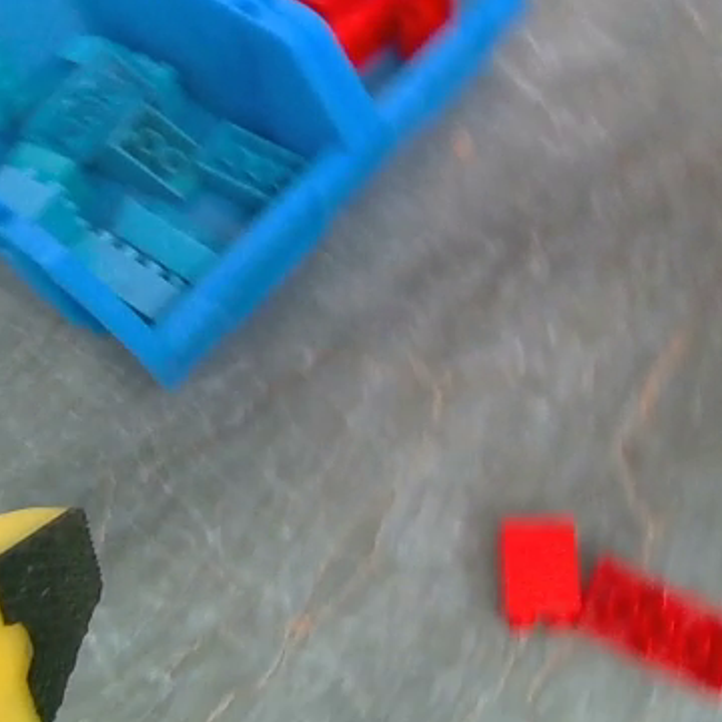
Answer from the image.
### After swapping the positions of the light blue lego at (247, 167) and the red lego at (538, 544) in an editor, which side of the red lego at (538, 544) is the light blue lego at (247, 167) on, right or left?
Right

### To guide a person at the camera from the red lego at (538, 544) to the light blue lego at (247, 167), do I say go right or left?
Left

